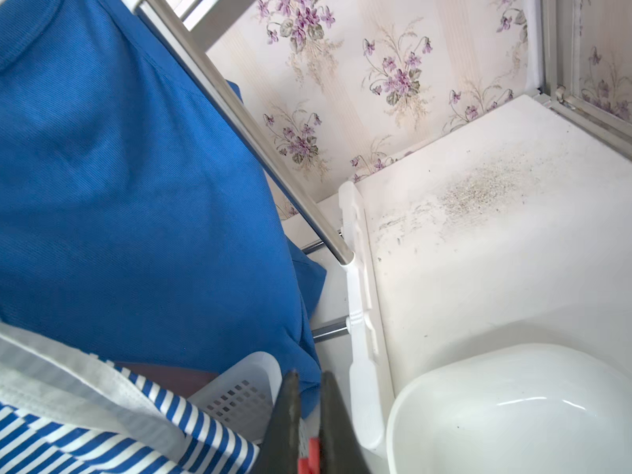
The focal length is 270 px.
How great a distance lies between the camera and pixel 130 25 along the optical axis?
0.818 ft

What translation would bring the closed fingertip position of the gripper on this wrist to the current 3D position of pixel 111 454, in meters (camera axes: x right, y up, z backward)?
(-0.086, -0.037, -0.016)

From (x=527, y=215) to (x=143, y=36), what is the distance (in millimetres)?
463

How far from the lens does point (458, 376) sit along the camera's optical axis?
9.41 inches

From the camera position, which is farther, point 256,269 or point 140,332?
point 256,269

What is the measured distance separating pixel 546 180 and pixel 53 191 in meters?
0.533

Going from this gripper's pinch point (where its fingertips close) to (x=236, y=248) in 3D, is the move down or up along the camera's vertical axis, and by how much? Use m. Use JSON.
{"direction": "up", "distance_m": 0.037}

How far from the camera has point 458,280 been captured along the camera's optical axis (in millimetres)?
328

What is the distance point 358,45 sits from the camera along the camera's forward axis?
464mm

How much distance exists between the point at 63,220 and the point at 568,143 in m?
0.577

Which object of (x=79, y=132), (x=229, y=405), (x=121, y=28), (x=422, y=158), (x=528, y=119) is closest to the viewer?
(x=79, y=132)

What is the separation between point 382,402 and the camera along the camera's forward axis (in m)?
0.256

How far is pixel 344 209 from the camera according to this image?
0.463 metres

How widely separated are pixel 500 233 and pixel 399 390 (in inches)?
8.50

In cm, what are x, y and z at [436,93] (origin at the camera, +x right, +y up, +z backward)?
(22.6, 25.4, -50.8)

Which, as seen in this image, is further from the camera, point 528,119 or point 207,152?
point 528,119

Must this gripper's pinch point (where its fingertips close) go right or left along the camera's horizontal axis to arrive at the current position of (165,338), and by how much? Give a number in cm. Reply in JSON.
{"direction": "left", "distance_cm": 15.2}

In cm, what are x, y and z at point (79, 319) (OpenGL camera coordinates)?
(-20.3, -6.6, -22.2)

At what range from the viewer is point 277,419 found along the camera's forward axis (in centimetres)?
7.3

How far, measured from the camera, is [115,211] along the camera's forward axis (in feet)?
0.827

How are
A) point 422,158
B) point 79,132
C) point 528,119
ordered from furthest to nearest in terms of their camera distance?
1. point 422,158
2. point 528,119
3. point 79,132

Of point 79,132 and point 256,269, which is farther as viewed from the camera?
point 256,269

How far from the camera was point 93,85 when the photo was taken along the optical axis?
22.8 cm

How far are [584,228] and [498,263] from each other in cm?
8.6

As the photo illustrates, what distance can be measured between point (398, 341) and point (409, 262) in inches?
4.22

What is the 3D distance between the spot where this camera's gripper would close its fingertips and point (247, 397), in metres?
0.254

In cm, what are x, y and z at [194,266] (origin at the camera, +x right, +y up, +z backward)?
(-13.7, -3.0, -29.3)
